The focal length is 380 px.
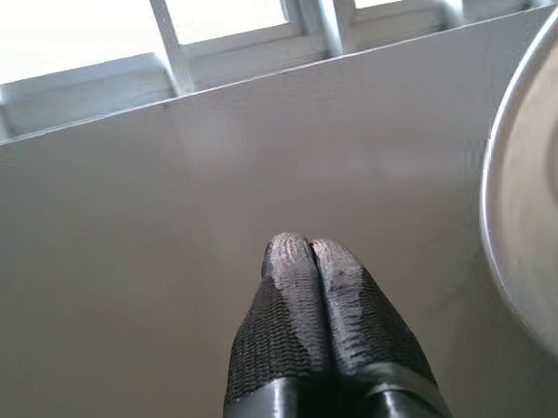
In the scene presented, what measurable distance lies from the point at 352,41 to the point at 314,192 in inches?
8.11

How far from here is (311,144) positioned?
351 mm

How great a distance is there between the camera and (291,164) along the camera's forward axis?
34.6cm

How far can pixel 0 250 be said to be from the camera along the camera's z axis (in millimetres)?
268

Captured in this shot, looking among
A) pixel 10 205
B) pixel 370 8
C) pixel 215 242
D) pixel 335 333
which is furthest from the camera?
pixel 370 8

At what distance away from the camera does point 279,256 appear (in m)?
0.077

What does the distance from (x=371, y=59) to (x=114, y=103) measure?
0.808 ft

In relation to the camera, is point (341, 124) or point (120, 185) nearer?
point (120, 185)

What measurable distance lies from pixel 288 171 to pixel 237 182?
0.162ft

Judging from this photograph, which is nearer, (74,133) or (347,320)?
(347,320)

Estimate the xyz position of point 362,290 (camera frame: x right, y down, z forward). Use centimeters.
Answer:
(1.5, 1.5, 6.8)

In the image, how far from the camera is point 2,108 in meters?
0.325

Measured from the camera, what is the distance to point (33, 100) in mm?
334

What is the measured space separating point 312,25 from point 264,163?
0.192 m

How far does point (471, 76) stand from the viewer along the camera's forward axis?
417 millimetres

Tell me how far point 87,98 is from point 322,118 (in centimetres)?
21.6

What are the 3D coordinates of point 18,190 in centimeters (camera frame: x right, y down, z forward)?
(-18.2, -1.3, 26.6)

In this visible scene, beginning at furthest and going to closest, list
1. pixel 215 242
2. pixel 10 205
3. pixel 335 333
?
pixel 215 242
pixel 10 205
pixel 335 333

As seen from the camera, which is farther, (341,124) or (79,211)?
(341,124)

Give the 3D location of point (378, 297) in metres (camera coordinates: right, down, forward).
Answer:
(0.018, 0.016, 0.068)

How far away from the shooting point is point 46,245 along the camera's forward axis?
0.278 m

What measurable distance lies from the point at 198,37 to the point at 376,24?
21.8 centimetres

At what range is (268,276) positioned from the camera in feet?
0.244
